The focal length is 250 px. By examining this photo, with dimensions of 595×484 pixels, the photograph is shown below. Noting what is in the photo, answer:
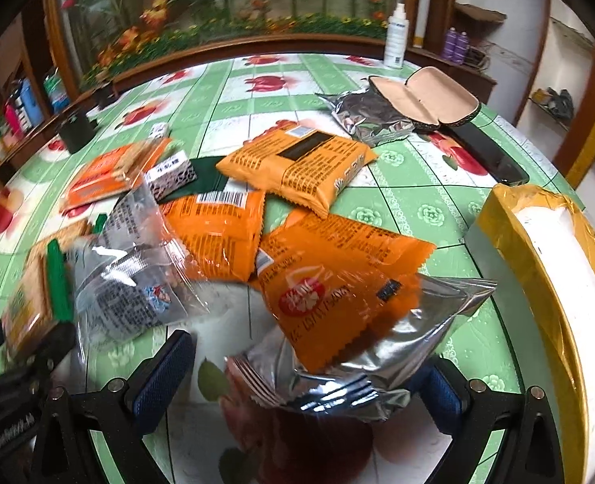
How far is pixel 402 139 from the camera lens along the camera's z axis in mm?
220

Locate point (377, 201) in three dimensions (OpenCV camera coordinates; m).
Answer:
(0.055, -0.029, 0.165)

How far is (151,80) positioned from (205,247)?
1.976 ft

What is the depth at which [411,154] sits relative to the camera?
0.670 ft

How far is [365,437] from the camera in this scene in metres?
0.081

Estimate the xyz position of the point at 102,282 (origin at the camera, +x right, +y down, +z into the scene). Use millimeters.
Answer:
(-93, 18, 90)

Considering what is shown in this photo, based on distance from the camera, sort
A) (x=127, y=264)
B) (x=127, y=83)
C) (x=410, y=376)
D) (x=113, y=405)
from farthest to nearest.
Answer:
(x=127, y=83) → (x=127, y=264) → (x=410, y=376) → (x=113, y=405)

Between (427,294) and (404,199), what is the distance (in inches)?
4.17

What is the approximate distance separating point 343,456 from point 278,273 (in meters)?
0.090

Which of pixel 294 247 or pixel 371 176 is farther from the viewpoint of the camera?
pixel 371 176

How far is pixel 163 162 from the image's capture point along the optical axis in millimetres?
146

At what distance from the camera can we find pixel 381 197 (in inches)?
6.58

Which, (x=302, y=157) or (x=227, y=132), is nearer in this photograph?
(x=302, y=157)

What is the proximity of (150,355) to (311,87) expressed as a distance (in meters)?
0.357

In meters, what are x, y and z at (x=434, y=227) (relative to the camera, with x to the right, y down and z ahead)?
(0.095, -0.012, 0.152)

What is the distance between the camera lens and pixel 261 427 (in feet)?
0.280

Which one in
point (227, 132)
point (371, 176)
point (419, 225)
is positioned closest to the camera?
point (419, 225)

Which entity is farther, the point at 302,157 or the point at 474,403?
the point at 302,157

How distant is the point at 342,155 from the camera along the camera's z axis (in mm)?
161

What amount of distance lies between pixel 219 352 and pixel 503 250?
0.158 meters

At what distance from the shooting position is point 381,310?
0.080 meters

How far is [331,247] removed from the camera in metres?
0.112

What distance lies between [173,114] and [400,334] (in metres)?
0.347
